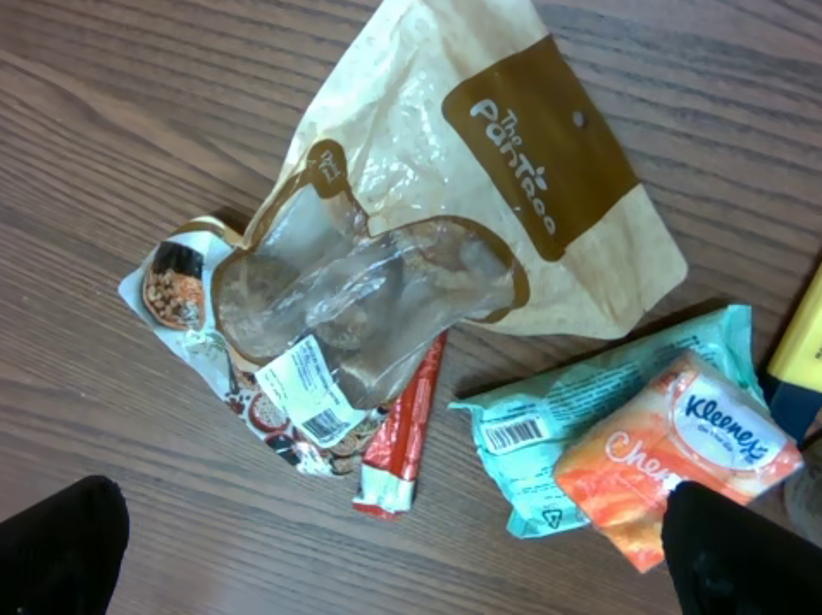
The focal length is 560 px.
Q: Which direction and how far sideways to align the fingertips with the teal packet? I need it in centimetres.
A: 5.8 centimeters right
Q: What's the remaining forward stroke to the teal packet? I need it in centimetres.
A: about 13.3 centimeters
